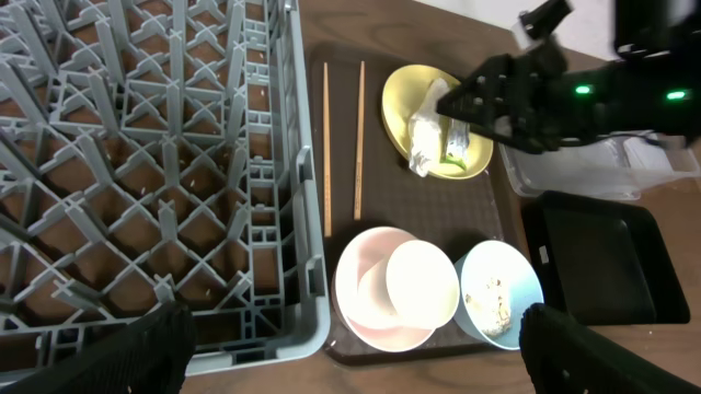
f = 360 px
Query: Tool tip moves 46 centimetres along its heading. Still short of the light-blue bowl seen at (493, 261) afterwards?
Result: no
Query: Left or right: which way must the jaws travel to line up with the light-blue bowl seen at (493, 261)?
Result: Right, as far as I can tell.
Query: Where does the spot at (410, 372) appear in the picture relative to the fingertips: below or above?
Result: In the picture, the spot at (410, 372) is below the fingertips.
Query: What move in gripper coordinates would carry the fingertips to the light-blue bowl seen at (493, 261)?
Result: Move the gripper 17.6 centimetres to the right, 19.5 centimetres down and 29.4 centimetres forward.
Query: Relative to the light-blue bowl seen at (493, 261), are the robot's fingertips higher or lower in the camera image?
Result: In the camera image, the robot's fingertips appear lower than the light-blue bowl seen at (493, 261).
